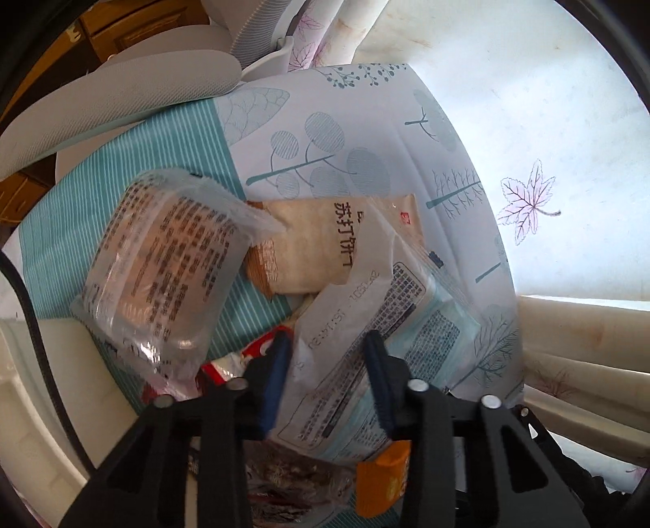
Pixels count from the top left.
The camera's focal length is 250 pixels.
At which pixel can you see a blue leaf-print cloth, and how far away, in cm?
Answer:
<365, 142>, 17.6 centimetres
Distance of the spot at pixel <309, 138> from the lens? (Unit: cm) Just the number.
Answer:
16.5
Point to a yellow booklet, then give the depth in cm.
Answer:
Not in view.
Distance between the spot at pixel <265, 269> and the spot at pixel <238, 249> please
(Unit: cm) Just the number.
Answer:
2.3
